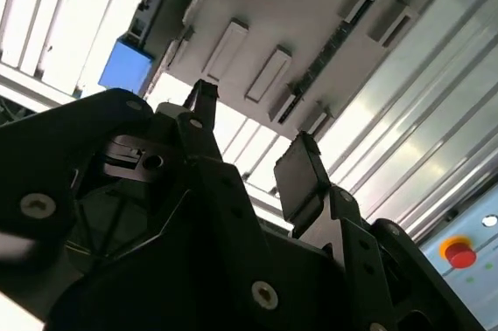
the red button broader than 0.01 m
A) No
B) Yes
B) Yes
